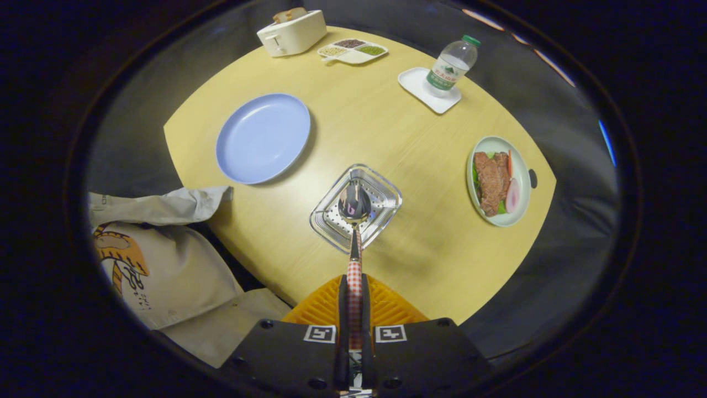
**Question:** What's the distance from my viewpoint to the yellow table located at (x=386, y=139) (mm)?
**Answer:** 307 mm.

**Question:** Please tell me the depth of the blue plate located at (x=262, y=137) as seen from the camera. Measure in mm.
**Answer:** 303 mm.

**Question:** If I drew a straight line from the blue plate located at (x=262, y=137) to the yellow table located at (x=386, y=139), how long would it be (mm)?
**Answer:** 244 mm.

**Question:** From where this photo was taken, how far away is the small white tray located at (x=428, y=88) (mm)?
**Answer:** 286 mm.

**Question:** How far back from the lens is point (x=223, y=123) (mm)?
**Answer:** 309 mm.

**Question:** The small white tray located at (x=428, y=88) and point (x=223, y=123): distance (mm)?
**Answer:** 489 mm.

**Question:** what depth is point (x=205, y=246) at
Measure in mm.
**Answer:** 236 mm.

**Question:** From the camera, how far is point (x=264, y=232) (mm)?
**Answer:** 314 mm.

